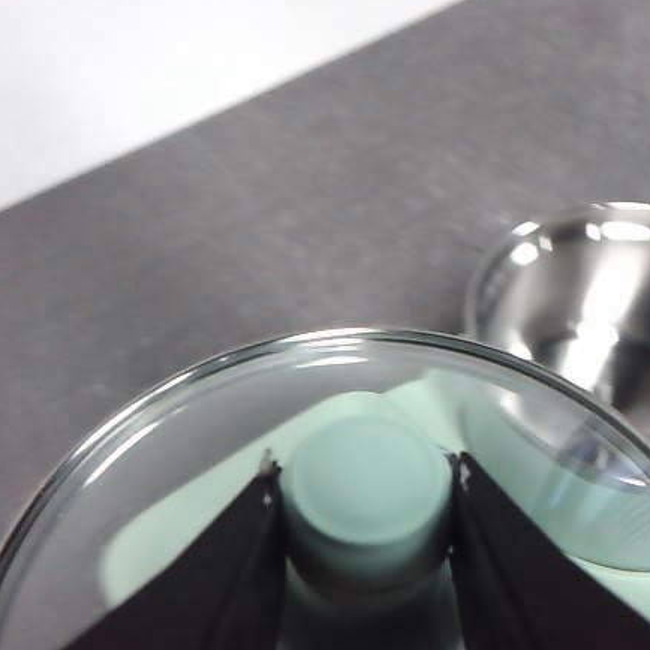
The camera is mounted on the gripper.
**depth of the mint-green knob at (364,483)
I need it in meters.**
0.111 meters

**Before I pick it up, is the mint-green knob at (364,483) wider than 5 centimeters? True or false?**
False

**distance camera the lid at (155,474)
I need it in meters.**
0.168 meters

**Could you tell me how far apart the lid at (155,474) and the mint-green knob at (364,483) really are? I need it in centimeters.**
7.8 centimeters

